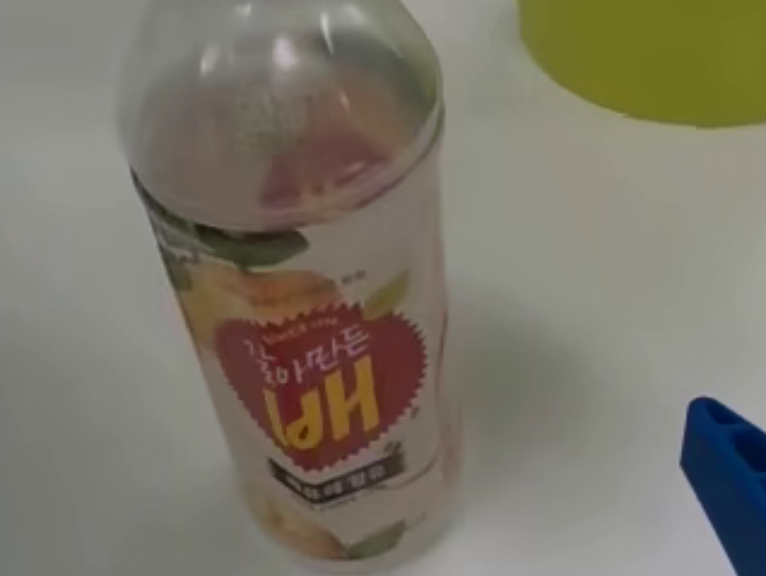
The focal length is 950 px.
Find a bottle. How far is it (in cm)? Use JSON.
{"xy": [283, 140], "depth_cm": 17.4}
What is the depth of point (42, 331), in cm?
35.6
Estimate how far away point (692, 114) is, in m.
0.401
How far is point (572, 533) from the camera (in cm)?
27.8
